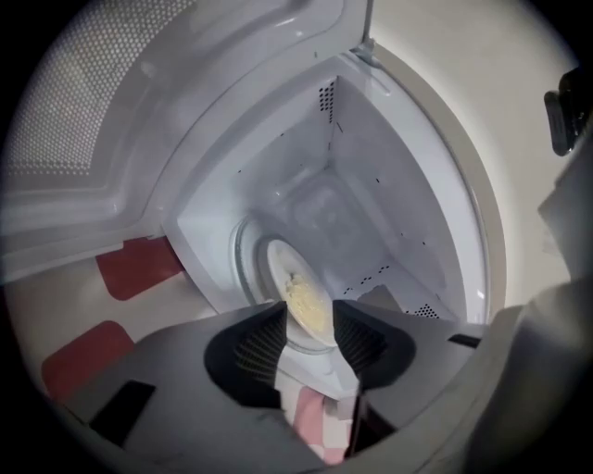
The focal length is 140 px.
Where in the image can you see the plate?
(299, 277)

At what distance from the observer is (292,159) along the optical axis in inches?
7.45

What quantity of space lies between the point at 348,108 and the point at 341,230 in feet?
0.888

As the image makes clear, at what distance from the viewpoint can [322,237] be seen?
34.6cm

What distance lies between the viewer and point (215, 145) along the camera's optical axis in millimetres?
75

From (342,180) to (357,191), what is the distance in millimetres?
46

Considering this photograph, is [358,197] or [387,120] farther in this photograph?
[358,197]

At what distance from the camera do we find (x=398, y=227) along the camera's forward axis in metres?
0.205

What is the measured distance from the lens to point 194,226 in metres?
0.113

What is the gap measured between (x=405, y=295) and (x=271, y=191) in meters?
0.318

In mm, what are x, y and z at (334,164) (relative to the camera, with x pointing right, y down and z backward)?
(64, -145, -266)

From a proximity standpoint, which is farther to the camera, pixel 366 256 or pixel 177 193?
pixel 366 256

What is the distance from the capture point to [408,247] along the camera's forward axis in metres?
0.209

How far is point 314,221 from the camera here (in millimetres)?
342

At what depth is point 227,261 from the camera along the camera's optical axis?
0.130m

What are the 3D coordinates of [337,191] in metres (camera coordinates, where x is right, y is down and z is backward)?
(0.080, -0.103, -0.317)

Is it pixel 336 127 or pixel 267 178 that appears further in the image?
pixel 267 178

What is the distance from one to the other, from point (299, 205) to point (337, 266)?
0.605 ft
